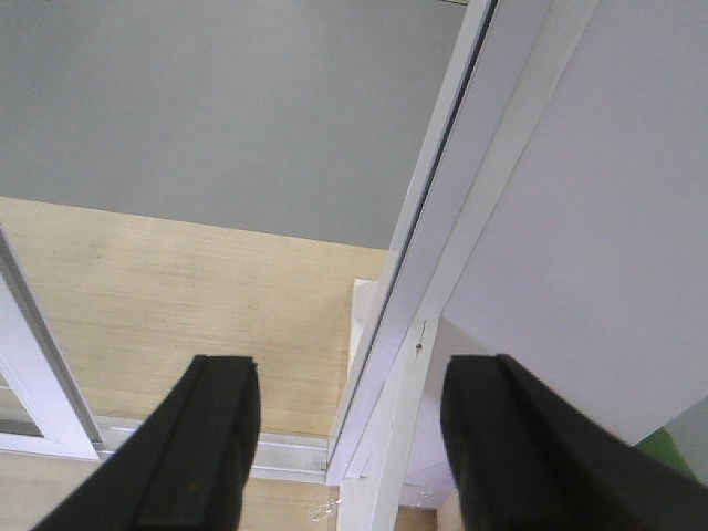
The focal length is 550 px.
Q1. So how far away from us is the spot at column 299, row 465 in this picture? Report lengths in meters. Leave out the unit.
A1. 0.997

Q2. How far away does the spot at column 110, row 353 sit from the point where this was shot? Report lengths in meters. Leave out the unit.
A2. 1.108

Q3. Calculate the distance from the spot at column 110, row 353 to the spot at column 418, row 332. Report lengths in meters. Leave out the unit.
A3. 0.766

Q4. does the spot at column 517, row 100 sit further than 0.6 meters away from the lens
(yes/no)
A4. no

Q5. Judge whether the spot at column 227, row 448 lies more than 0.2 meters away from the camera. (yes/no)
A5. no

